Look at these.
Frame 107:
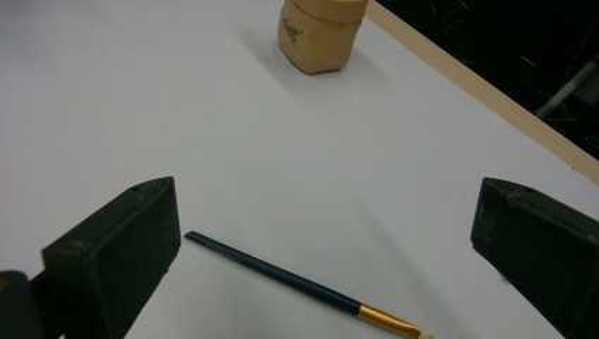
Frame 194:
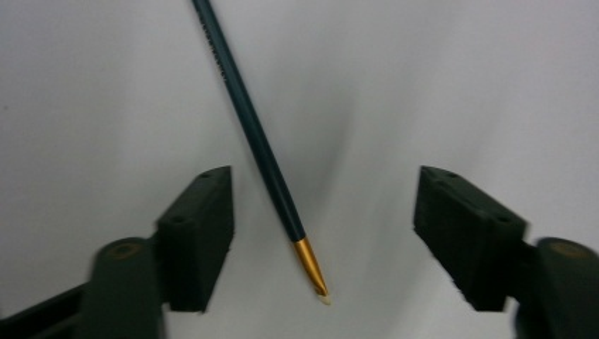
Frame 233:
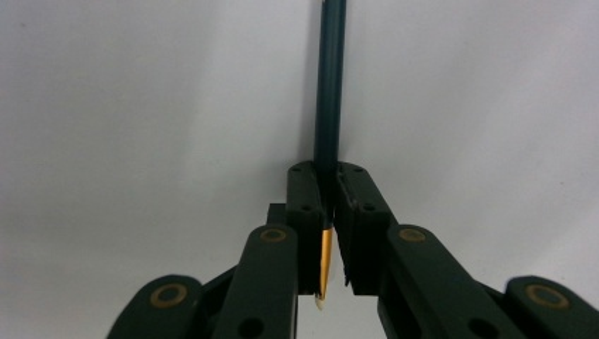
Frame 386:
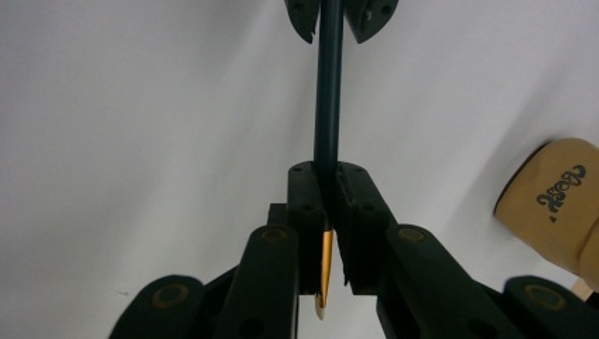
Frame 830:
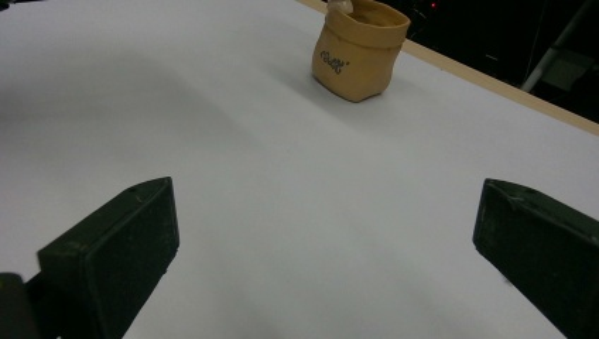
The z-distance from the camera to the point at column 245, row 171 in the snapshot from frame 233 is 0.108 m.
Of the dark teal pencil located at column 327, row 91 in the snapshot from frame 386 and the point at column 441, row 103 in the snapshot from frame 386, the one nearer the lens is the dark teal pencil located at column 327, row 91 in the snapshot from frame 386.
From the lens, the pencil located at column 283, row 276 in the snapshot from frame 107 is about 0.172 m away.
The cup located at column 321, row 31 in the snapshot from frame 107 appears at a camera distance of 0.277 m.
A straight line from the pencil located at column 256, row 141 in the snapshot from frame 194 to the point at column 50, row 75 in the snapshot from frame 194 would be 0.071 m long.
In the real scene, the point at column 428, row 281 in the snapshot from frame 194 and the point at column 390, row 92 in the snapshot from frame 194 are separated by 0.109 m, point to point.
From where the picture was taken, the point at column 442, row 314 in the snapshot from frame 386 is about 0.047 m away.
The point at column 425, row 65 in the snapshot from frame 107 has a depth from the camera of 0.369 m.
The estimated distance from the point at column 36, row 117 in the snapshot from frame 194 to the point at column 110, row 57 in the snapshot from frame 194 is 0.033 m.
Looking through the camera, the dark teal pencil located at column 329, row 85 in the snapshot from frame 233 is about 0.085 m away.
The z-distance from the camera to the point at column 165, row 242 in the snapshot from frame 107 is 0.080 m.
